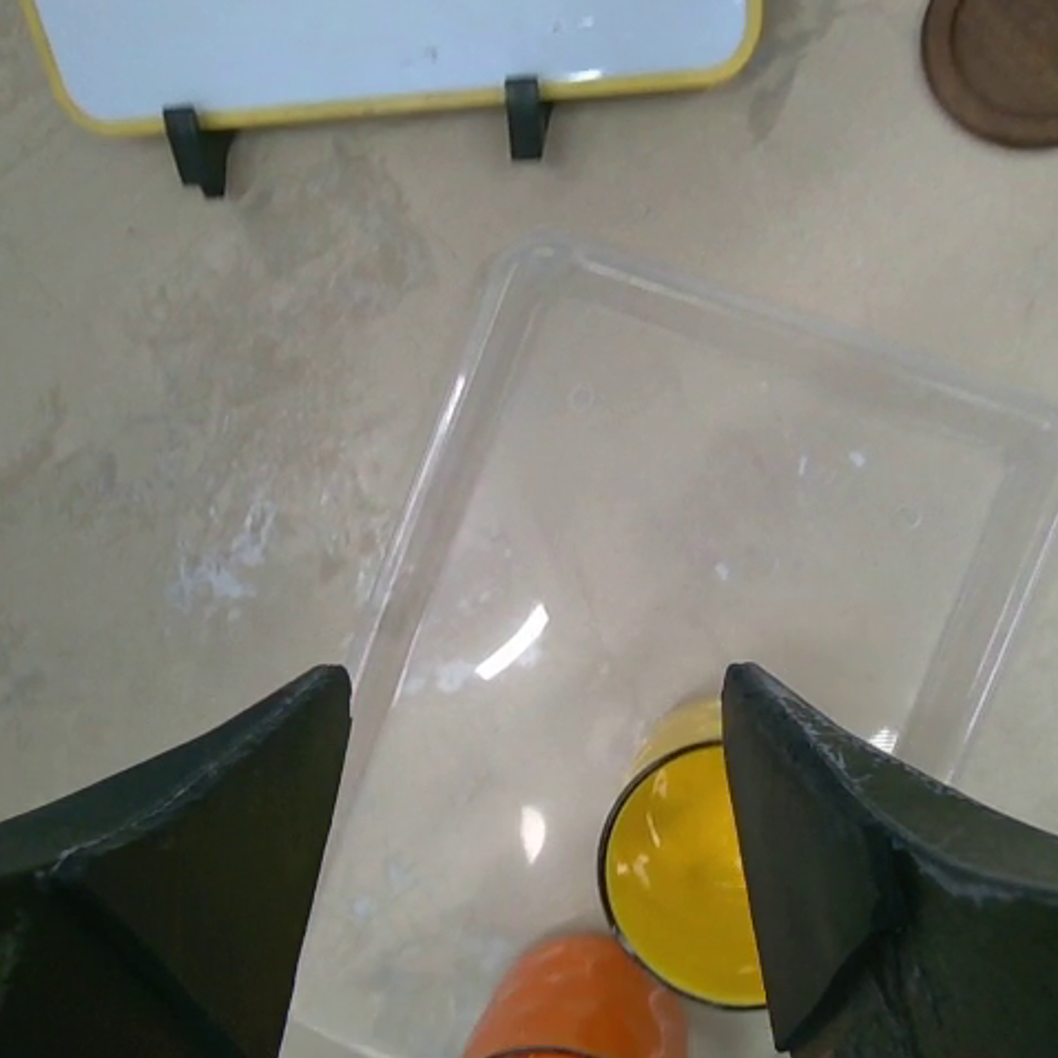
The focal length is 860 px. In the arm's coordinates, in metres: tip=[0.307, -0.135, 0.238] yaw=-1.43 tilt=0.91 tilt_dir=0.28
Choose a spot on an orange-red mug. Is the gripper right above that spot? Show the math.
Orange-red mug: at (574, 1001)
Going straight down, the gripper lands at: (647, 632)
Gap right in the image ~ -0.022 m
Gap up in the image ~ -0.128 m
Image right, in the arm's axes = (cos(yaw), sin(yaw)) = (cos(-1.43), sin(-1.43)) = (0.140, -0.990)
Image up, in the arm's axes = (-sin(yaw), cos(yaw)) = (0.990, 0.140)
Move = gap right * image right + gap up * image up = -0.022 * (0.140, -0.990) + (-0.128) * (0.990, 0.140) = (-0.130, 0.004) m
New position = tip + move = (0.307, -0.135) + (-0.130, 0.004) = (0.177, -0.131) m
Length of the move = sqrt((-0.130)**2 + 0.004**2) = 0.130 m
Lined up (within 0.02 m)? 0.130 >= 0.02, so no
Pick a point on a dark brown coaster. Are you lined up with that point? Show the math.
Dark brown coaster: at (1025, 71)
Going straight down, the gripper lands at: (647, 632)
Gap right in the image ~ 0.155 m
Gap up in the image ~ 0.223 m
Image right, in the arm's axes = (cos(yaw), sin(yaw)) = (cos(-1.43), sin(-1.43)) = (0.140, -0.990)
Image up, in the arm's axes = (-sin(yaw), cos(yaw)) = (0.990, 0.140)
Move = gap right * image right + gap up * image up = 0.155 * (0.140, -0.990) + 0.223 * (0.990, 0.140) = (0.242, -0.122) m
New position = tip + move = (0.307, -0.135) + (0.242, -0.122) = (0.549, -0.257) m
Length of the move = sqrt(0.242**2 + (-0.122)**2) = 0.271 m
Lined up (within 0.02 m)? 0.271 >= 0.02, so no
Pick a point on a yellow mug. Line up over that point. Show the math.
Yellow mug: at (667, 868)
Going straight down, the gripper lands at: (647, 632)
Gap right in the image ~ 0.013 m
Gap up in the image ~ -0.075 m
Image right, in the arm's axes = (cos(yaw), sin(yaw)) = (cos(-1.43), sin(-1.43)) = (0.140, -0.990)
Image up, in the arm's axes = (-sin(yaw), cos(yaw)) = (0.990, 0.140)
Move = gap right * image right + gap up * image up = 0.013 * (0.140, -0.990) + (-0.075) * (0.990, 0.140) = (-0.072, -0.023) m
New position = tip + move = (0.307, -0.135) + (-0.072, -0.023) = (0.235, -0.158) m
Length of the move = sqrt((-0.072)**2 + (-0.023)**2) = 0.076 m
Lined up to begin with (within 0.02 m)? 0.076 >= 0.02, so no
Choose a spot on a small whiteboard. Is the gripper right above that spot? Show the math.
Small whiteboard: at (244, 60)
Going straight down, the gripper lands at: (647, 632)
Gap right in the image ~ -0.160 m
Gap up in the image ~ 0.237 m
Image right, in the arm's axes = (cos(yaw), sin(yaw)) = (cos(-1.43), sin(-1.43)) = (0.140, -0.990)
Image up, in the arm's axes = (-sin(yaw), cos(yaw)) = (0.990, 0.140)
Move = gap right * image right + gap up * image up = -0.160 * (0.140, -0.990) + 0.237 * (0.990, 0.140) = (0.212, 0.192) m
New position = tip + move = (0.307, -0.135) + (0.212, 0.192) = (0.519, 0.057) m
Length of the move = sqrt(0.212**2 + 0.192**2) = 0.286 m
Lined up (within 0.02 m)? 0.286 >= 0.02, so no
